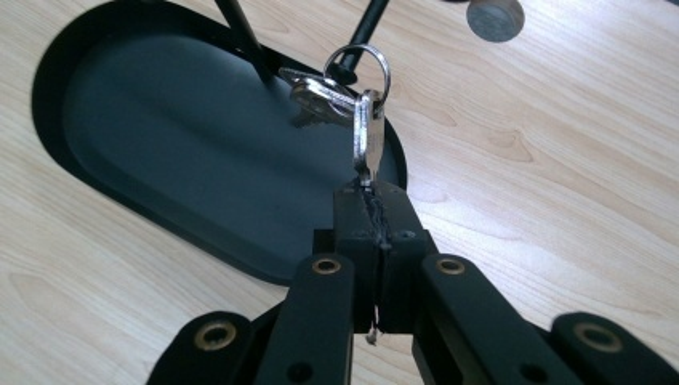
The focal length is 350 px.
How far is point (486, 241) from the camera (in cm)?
26.5
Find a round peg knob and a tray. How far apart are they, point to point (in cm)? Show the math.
Round peg knob: at (494, 16), depth ~ 29.5 cm
Tray: at (199, 151), depth ~ 28.0 cm
Offset across the image ~ 27.1 cm
Depth offset = 29.5 - 28.0 = 1.5 cm
Straight-line distance = sqrt(offset across the image**2 + depth offset**2) = sqrt(27.1**2 + 1.5**2) = 27.1 cm
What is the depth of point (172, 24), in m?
0.292
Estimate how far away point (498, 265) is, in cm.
26.2
